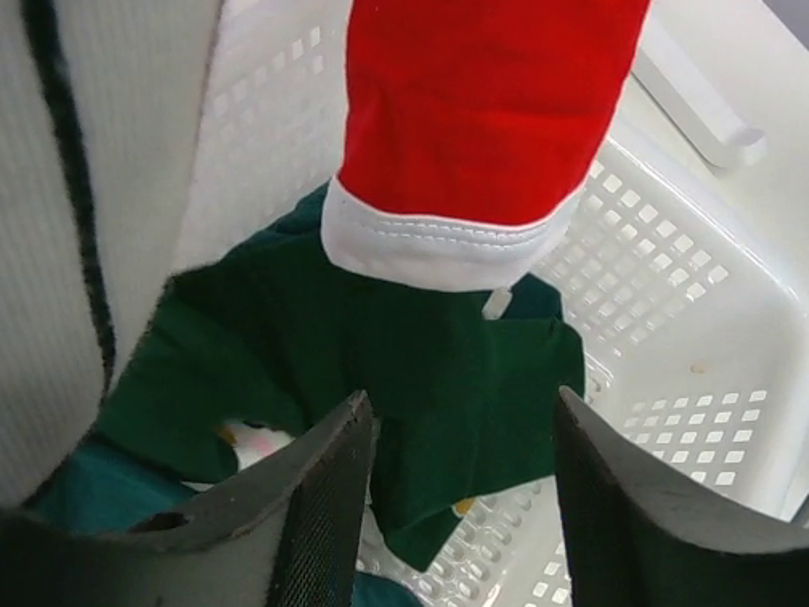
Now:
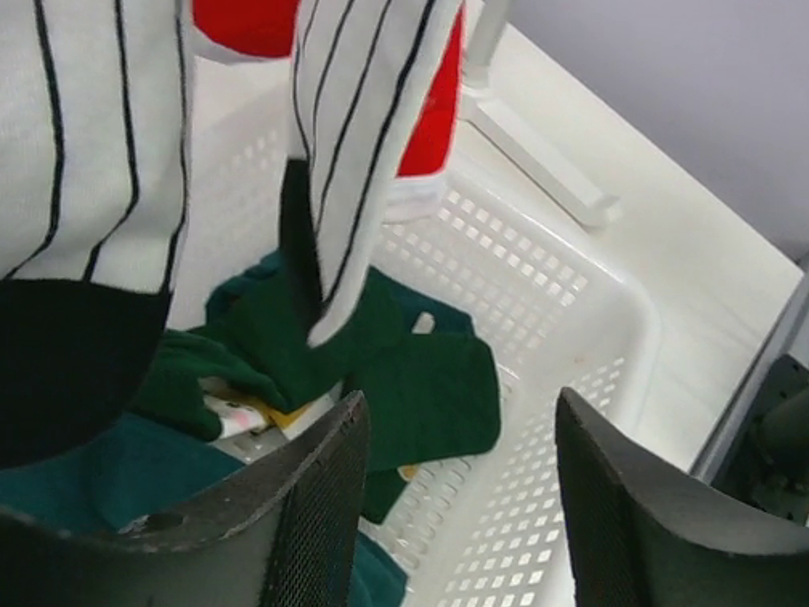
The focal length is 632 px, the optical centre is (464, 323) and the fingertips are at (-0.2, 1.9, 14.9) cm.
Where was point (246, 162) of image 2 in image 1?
[291, 65]
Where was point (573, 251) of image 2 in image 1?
[715, 231]
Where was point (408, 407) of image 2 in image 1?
[469, 425]
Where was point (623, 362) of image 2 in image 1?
[767, 396]
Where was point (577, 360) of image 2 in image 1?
[694, 368]
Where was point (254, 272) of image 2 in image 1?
[287, 224]
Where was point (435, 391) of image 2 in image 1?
[506, 401]
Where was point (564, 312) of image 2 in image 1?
[687, 306]
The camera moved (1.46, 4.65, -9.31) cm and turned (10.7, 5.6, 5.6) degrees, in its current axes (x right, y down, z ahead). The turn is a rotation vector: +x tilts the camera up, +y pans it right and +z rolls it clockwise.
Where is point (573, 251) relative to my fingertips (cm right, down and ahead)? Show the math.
Same point in image 1: (715, 231)
Lens distortion: small
With the camera's turn undone = (715, 231) rotated by (-10.7, -5.6, -5.6) degrees = (639, 331)
Parallax in y = 331 − 251 = 80 px
Pixels from centre = 331 − 323 = 8 px
Depth = (focal length × move down − pixels from centre × move ahead) / parallax = (632 × 4.65 − 8 × (-9.31)) / 80 = (2938.8 − (-74.48)) / 80 = 3013.28 / 80 = 37.7 cm
Right of the camera = (x − centre x) × depth / focal length = (573 − 464) × 37.7 / 632 = 6.5 cm
Down from the camera = (y − centre y) × depth / focal length = (251 − 323) × 37.7 / 632 = -4.3 cm
From the fingertips = (right, down, depth) − fingertips = (6.5, -4.3, 37.7) − (-0.2, 1.9, 14.9) = (6.7, -6.2, 22.8) cm
Between the fingers? no
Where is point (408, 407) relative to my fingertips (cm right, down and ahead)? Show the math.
Same point in image 1: (469, 425)
Lens distortion: small
With the camera's turn undone = (469, 425) rotated by (-10.7, -5.6, -5.6) degrees = (422, 554)
Parallax in y = 554 − 407 = 147 px
Pixels from centre = 554 − 323 = 231 px
Depth = (focal length × move down − pixels from centre × move ahead) / parallax = (632 × 4.65 − 231 × (-9.31)) / 147 = (2938.8 − (-2150.61)) / 147 = 5089.41 / 147 = 34.6 cm
Right of the camera = (x − centre x) × depth / focal length = (408 − 464) × 34.6 / 632 = -3.1 cm
Down from the camera = (y − centre y) × depth / focal length = (407 − 323) × 34.6 / 632 = 4.6 cm
From the fingertips = (right, down, depth) − fingertips = (-3.1, 4.6, 34.6) − (-0.2, 1.9, 14.9) = (-2.9, 2.7, 19.7) cm
Between the fingers? no
